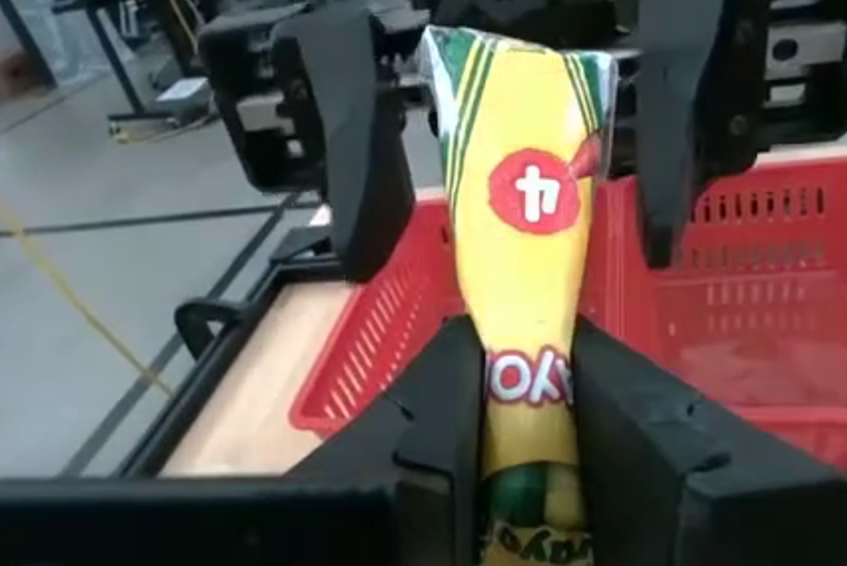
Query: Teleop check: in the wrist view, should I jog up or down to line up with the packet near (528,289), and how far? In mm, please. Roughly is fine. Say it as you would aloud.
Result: up: fifteen millimetres
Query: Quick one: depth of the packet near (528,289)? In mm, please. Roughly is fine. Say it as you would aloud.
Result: ninety-three millimetres
